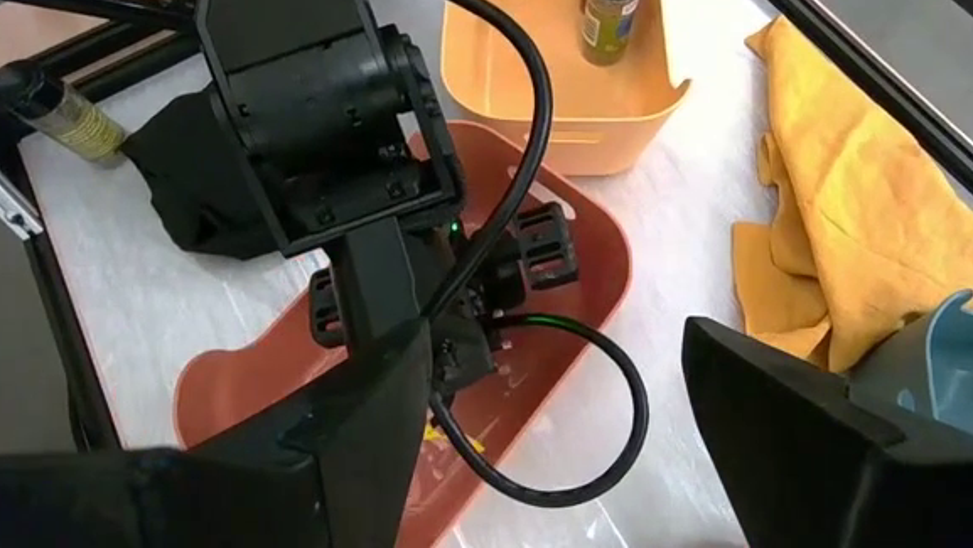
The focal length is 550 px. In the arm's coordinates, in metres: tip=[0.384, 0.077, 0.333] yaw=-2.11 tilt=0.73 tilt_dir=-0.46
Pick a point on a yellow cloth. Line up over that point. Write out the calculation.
Yellow cloth: pixel (865, 252)
Where the gripper would land: (556, 427)
Error right in the image ~ 0.242 m
Error up in the image ~ 0.126 m
Image right, in the arm's axes = (cos(yaw), sin(yaw)) = (cos(-2.11), sin(-2.11)) = (-0.513, -0.858)
Image up, in the arm's axes = (-sin(yaw), cos(yaw)) = (0.858, -0.513)
Move = error right * image right + error up * image up = 0.242 * (-0.513, -0.858) + 0.126 * (0.858, -0.513) = (-0.016, -0.272) m
New position = tip + move = (0.384, 0.077) + (-0.016, -0.272) = (0.368, -0.195) m
Distance to move = sqrt((-0.016)**2 + (-0.272)**2) = 0.272 m
Lined up before the move (within 0.02 m)? 0.272 >= 0.02, so no
